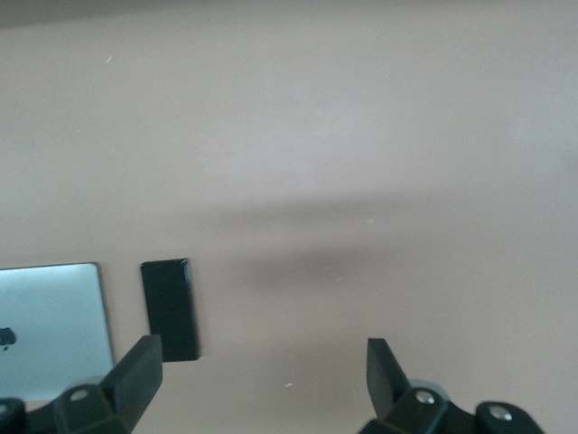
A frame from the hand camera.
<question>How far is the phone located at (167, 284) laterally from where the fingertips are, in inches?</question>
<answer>Just about 6.8 in left.</answer>
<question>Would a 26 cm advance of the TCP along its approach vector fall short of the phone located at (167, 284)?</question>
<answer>yes</answer>
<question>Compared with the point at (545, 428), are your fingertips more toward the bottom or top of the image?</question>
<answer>The fingertips are nearer the top of the image than the point at (545, 428).</answer>
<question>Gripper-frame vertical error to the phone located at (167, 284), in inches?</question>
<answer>Go 3.2 in down.</answer>
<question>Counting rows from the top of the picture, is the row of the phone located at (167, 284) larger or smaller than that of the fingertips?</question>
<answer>The row number is smaller for the phone located at (167, 284).</answer>
